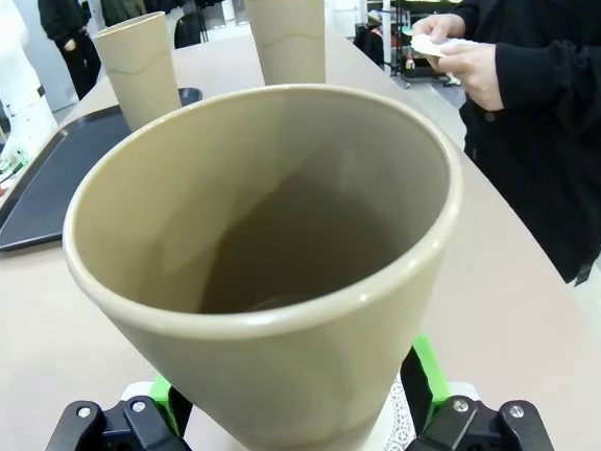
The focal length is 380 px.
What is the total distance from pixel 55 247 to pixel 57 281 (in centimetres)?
5.3

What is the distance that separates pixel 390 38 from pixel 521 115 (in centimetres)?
253.9

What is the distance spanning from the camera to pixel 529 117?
417mm

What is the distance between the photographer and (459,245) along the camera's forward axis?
0.264 m

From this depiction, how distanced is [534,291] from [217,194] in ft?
0.735

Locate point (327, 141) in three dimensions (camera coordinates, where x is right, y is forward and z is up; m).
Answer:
(0.008, 0.107, 0.024)

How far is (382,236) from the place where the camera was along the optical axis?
0.372 ft

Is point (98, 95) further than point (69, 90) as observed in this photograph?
No

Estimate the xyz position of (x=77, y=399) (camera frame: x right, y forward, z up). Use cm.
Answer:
(-14.4, 19.5, -11.2)

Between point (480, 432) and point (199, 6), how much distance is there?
409.2 cm

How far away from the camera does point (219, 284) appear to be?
0.132 metres

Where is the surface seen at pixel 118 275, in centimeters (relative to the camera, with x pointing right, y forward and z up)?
(-4.4, 8.4, -1.2)

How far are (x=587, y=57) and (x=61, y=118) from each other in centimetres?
436.9

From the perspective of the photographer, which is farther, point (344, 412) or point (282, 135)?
point (282, 135)

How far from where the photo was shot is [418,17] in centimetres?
245.4

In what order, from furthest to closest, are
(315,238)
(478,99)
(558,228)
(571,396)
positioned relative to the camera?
(558,228)
(478,99)
(571,396)
(315,238)

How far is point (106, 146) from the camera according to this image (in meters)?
0.467

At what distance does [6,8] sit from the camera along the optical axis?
0.553 m

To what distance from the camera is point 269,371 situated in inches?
2.39

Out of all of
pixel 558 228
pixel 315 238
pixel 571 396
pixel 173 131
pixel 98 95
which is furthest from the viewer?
pixel 98 95

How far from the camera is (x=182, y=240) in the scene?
0.111 m

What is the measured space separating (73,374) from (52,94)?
460.1 cm

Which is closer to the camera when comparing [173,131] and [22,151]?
[173,131]
